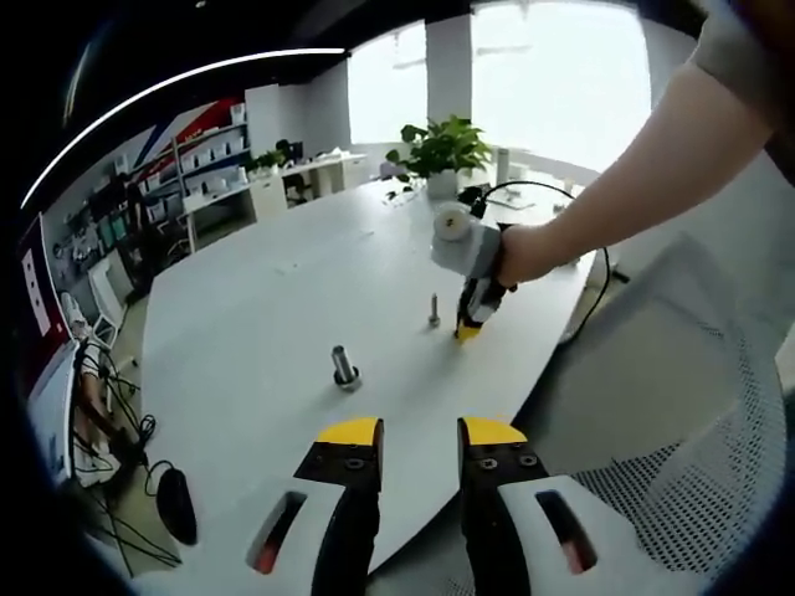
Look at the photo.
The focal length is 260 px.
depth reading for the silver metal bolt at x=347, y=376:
311mm
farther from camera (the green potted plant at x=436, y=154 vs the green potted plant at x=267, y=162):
the green potted plant at x=267, y=162
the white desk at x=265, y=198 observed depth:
2492mm
